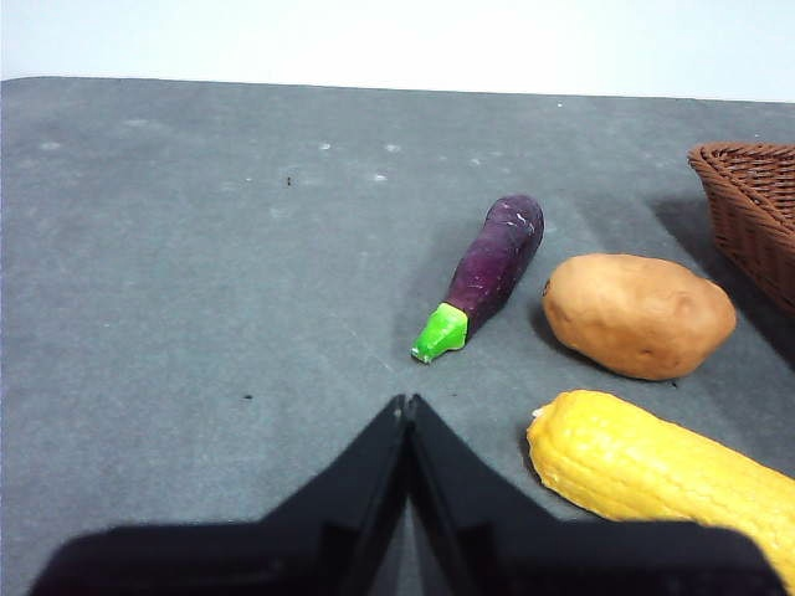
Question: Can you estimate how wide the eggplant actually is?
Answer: 3.6 centimeters

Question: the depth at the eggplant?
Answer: 32.0 centimeters

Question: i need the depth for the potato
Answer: 27.1 centimeters

